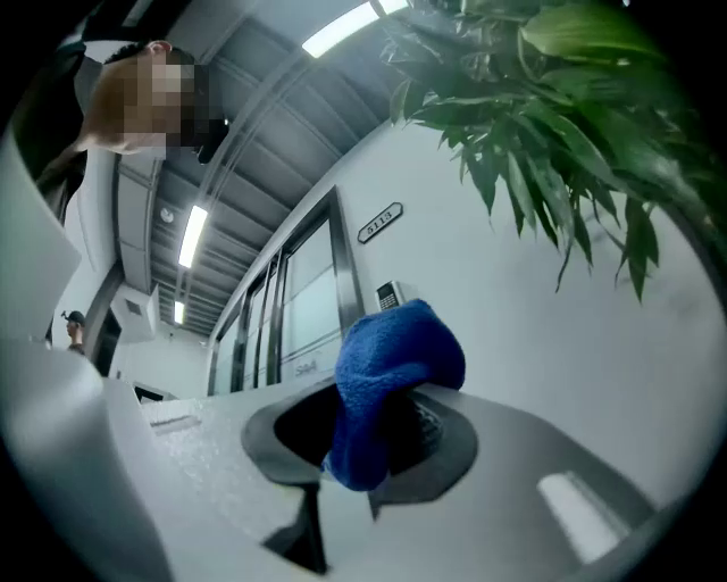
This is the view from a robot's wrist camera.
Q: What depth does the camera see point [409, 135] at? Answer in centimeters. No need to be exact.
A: 95
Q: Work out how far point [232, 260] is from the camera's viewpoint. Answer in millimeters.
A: 2448
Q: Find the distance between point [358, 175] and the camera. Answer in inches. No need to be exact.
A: 46
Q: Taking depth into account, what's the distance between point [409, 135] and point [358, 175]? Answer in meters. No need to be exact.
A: 0.48
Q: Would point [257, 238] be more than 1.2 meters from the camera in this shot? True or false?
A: true
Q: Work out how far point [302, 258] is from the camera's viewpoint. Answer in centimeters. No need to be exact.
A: 134
